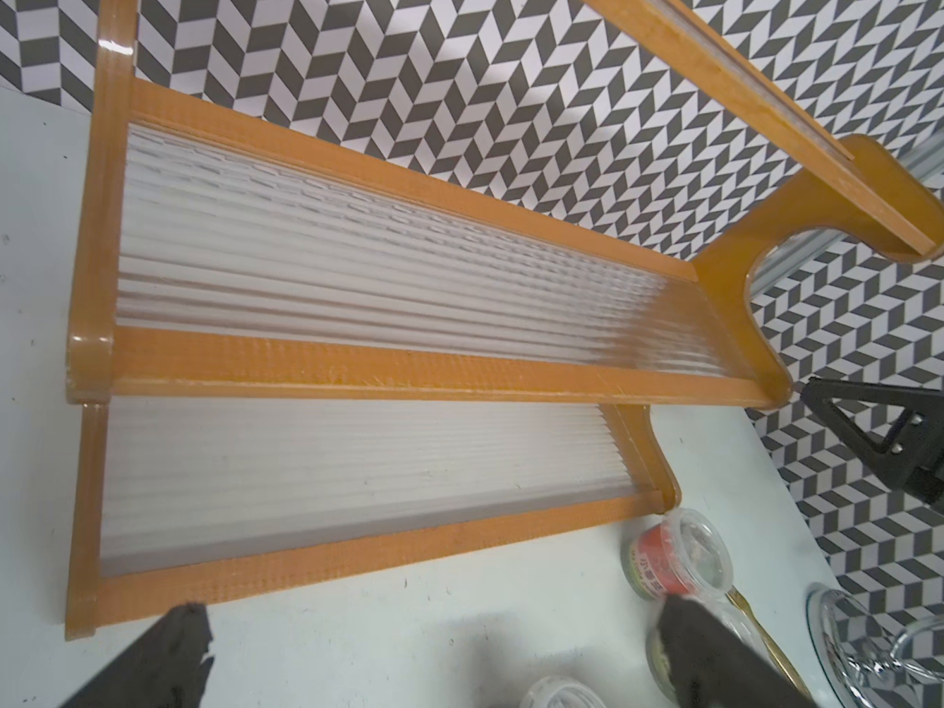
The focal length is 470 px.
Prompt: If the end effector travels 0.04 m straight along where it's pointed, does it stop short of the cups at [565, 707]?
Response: yes

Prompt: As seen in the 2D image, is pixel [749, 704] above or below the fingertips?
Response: below

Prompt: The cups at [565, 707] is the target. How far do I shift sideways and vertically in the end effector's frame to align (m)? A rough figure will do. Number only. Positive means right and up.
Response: (+0.09, -0.21)

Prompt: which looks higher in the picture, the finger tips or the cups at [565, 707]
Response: the finger tips

